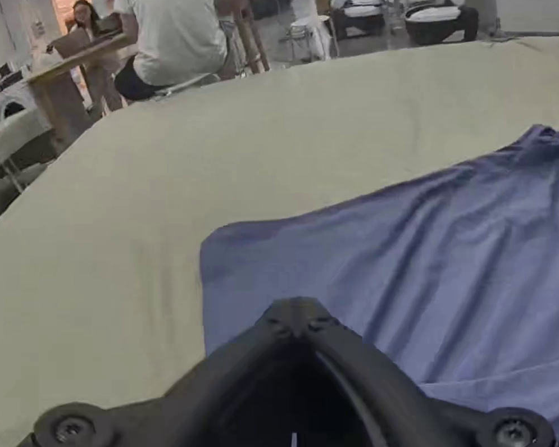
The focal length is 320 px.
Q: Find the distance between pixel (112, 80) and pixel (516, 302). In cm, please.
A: 287.7 cm
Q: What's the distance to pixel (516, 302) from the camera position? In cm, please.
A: 23.4 cm
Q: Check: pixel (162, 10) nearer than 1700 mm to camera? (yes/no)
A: yes
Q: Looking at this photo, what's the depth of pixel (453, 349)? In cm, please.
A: 22.5 cm
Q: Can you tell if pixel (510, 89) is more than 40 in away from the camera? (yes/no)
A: no
